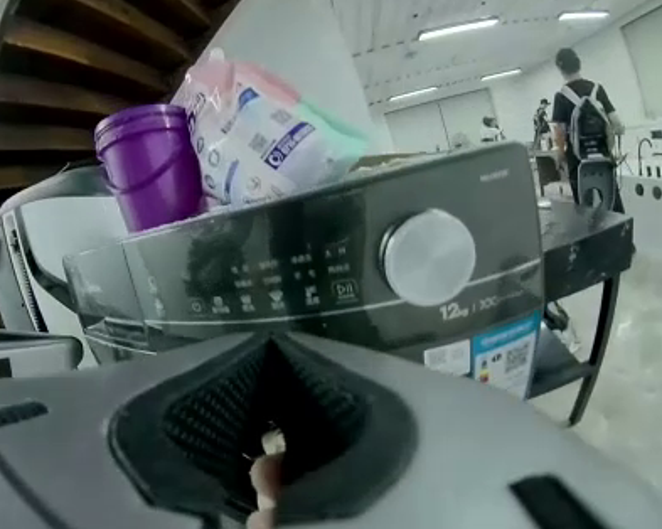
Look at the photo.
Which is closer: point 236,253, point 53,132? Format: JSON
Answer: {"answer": "point 236,253"}
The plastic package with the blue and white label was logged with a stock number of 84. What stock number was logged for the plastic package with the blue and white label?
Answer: The package's logged stock number is 84.
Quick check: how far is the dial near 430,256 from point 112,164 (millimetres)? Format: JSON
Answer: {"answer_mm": 397}
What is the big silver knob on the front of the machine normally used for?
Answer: It is turned to choose a setting or programme on the machine.
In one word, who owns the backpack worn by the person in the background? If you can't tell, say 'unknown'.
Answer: Unknown
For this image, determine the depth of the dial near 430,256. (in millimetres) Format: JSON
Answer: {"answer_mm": 174}
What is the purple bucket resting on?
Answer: The dark washing machine
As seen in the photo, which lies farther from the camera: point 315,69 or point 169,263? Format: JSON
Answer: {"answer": "point 315,69"}
